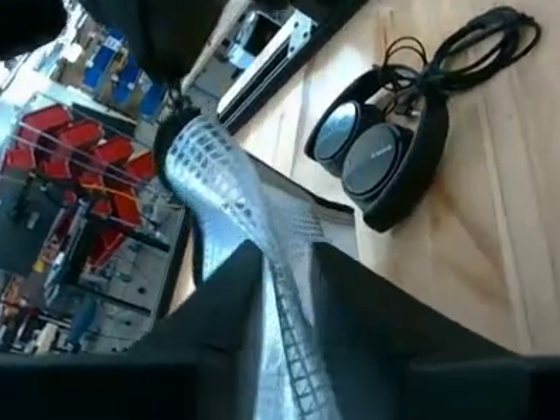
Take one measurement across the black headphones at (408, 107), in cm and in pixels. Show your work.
Real size: about 16.4 cm
Edges: (345, 193), (474, 19)
Size in pixels = sqrt((474 - 345)^2 + (193 - 19)^2) = 217 px
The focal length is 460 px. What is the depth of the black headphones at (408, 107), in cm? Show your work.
Distance from the camera = focal length * real size / size in pixels = 460 * 16.4 / 217 = 34.8 cm
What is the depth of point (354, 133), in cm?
39.0
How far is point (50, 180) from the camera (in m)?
2.970
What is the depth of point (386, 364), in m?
0.062
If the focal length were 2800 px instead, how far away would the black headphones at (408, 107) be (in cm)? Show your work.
Distance from the camera = focal length * real size / size in pixels = 2800 * 16.4 / 217 = 211.6 cm
